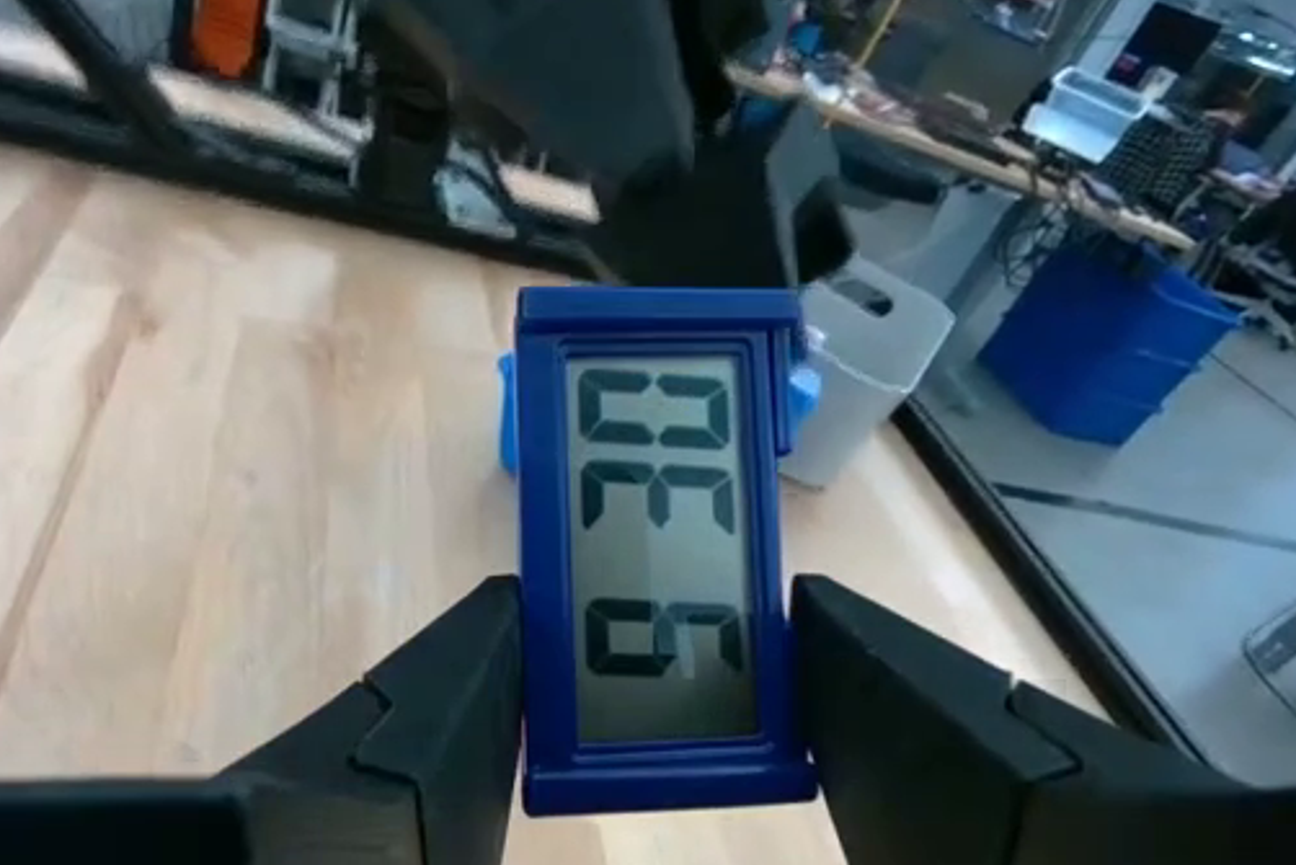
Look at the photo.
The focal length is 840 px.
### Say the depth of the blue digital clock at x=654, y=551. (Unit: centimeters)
Around 9.9 cm.

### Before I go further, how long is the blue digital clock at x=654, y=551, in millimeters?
That's around 60 mm.

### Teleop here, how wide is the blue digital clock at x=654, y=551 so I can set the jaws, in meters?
Something like 0.031 m.

